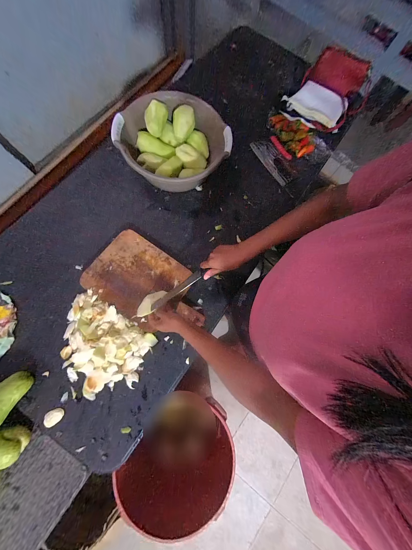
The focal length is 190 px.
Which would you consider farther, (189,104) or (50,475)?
(189,104)

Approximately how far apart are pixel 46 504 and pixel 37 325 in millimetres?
473

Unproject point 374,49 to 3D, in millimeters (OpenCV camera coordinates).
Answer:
(742, -995, 829)

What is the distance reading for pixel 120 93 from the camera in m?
1.241

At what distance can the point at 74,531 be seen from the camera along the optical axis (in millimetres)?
811

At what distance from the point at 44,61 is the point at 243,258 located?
1297 millimetres

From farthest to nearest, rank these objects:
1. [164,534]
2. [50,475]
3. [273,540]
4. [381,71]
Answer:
[273,540], [381,71], [164,534], [50,475]

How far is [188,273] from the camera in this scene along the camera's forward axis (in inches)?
24.44

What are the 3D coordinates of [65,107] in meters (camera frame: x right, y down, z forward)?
(-0.840, -1.002, 1.125)

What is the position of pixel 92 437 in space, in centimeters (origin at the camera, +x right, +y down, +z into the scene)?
(-32.2, 45.9, 53.2)

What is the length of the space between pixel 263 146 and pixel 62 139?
1230 mm

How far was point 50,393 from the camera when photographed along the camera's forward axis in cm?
53.4

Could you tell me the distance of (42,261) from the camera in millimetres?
632

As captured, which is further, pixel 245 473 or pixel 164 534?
pixel 245 473

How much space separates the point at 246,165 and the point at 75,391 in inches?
38.74

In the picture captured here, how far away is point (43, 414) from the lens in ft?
1.727

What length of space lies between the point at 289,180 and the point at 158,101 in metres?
0.562

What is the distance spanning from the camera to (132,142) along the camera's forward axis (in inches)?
26.53

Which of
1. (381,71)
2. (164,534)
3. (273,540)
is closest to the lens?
(164,534)

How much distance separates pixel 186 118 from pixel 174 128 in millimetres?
53

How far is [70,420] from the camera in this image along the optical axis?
1.747ft

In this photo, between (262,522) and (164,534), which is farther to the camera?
(262,522)

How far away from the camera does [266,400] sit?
31.6cm
